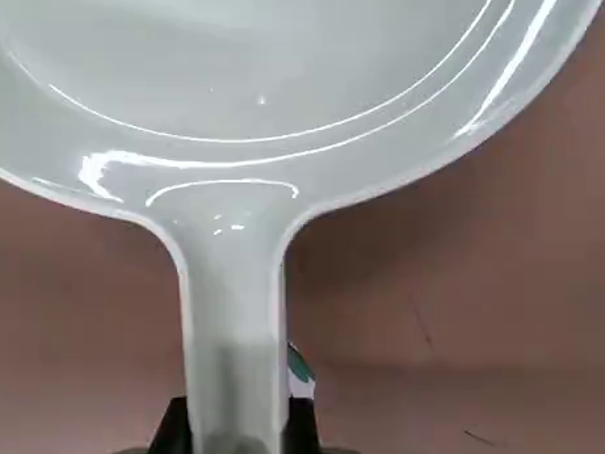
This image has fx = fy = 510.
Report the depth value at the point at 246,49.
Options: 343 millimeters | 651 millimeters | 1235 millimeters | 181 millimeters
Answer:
181 millimeters
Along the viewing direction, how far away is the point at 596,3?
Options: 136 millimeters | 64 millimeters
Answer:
136 millimeters
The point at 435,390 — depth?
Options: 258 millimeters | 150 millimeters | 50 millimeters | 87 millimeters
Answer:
258 millimeters
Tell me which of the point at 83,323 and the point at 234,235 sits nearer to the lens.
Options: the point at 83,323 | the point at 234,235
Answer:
the point at 234,235
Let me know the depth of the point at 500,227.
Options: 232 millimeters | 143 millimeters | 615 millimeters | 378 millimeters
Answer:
232 millimeters
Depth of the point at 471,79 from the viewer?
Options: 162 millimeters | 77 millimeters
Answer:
162 millimeters
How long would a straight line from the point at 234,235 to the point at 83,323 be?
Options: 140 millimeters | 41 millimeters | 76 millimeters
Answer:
140 millimeters
